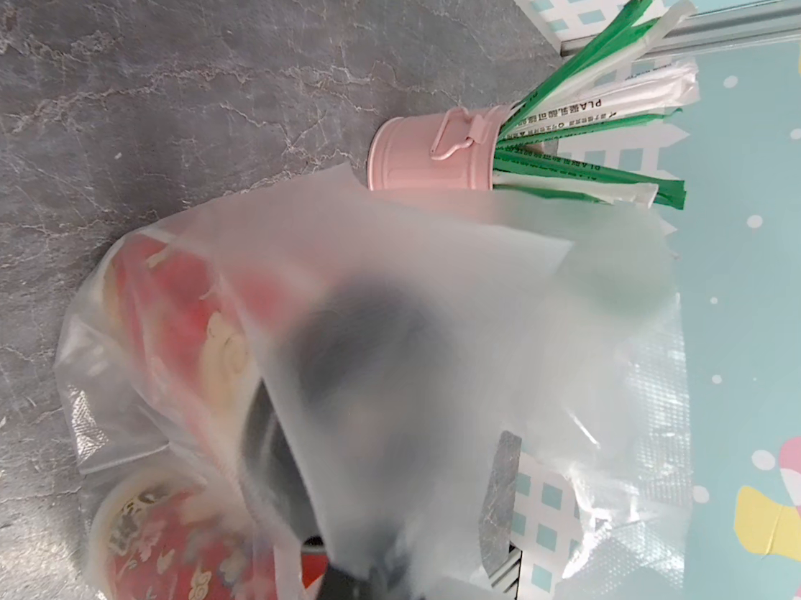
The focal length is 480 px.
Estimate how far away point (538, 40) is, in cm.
62.2
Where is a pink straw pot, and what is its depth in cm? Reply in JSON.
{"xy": [430, 152], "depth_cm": 35.8}
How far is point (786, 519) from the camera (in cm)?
55.7
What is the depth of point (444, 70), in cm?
46.8
